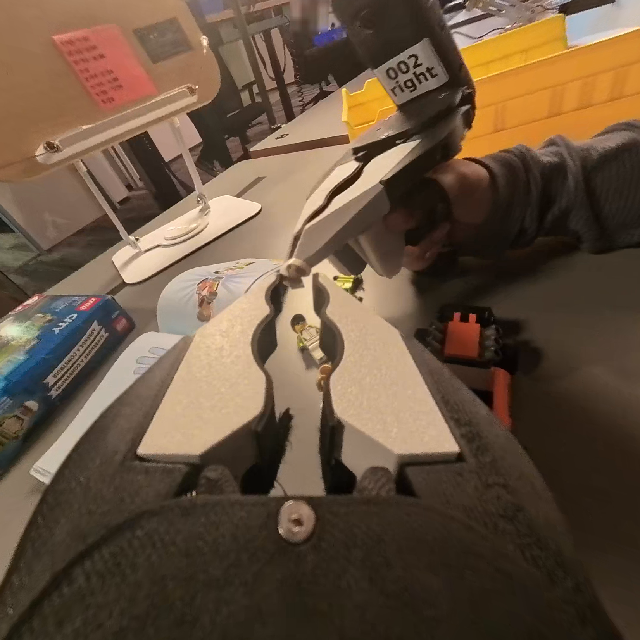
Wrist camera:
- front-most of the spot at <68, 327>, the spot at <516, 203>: spot at <516, 203>
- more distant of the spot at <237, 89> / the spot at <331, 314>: spot at <237, 89>
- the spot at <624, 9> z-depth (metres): 0.72
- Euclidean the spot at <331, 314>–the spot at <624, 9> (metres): 1.15
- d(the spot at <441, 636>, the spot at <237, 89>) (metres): 3.51
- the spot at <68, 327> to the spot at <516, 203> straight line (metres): 0.37
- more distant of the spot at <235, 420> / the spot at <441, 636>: spot at <235, 420>
